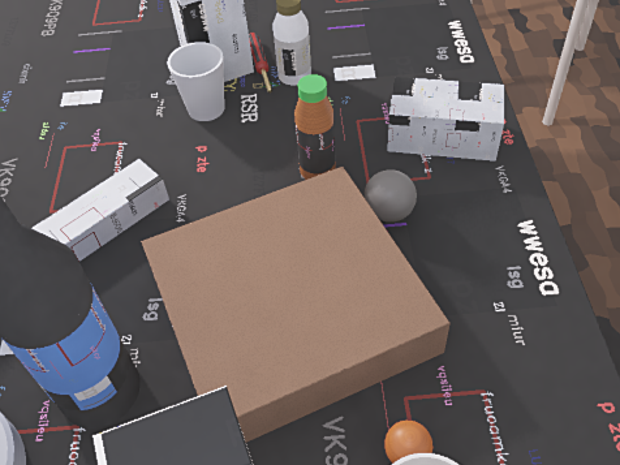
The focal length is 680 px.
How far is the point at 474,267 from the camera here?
707mm

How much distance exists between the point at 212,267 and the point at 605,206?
1409 millimetres

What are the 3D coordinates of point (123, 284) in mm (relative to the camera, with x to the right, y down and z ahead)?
(-198, 55, 717)

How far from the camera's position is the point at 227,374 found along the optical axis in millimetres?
585

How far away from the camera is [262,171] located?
0.807 m

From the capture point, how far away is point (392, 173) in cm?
71.8

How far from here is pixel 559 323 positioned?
66.2cm

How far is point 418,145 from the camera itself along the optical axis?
0.798m

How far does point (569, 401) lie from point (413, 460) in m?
0.185

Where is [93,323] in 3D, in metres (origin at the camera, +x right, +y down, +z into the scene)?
(-0.169, 0.071, 0.529)

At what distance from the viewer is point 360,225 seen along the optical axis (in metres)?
0.677

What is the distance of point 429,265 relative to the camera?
0.712 metres

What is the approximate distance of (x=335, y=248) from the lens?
662mm

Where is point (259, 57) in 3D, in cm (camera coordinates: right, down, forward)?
(-6.8, -23.8, 91.3)

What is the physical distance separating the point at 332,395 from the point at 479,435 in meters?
0.132

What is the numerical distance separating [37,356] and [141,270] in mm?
224

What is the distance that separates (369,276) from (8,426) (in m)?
0.346
